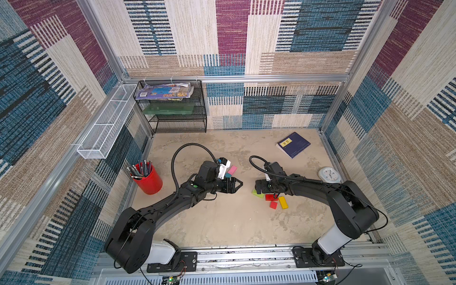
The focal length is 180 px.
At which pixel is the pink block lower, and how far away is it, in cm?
(233, 168), 103.4 cm
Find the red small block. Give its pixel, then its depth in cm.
(273, 205), 90.5 cm
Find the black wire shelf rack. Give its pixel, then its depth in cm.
(168, 106), 103.9 cm
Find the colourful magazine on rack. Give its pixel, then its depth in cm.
(177, 91), 84.0 cm
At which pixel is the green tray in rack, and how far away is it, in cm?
(176, 108), 102.9 cm
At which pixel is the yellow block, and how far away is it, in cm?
(284, 203), 90.2 cm
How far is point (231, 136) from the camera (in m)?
1.206
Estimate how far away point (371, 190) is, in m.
0.855
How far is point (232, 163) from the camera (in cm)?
107.5
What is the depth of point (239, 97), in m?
1.085
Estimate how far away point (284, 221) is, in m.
0.856
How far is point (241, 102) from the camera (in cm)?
110.7
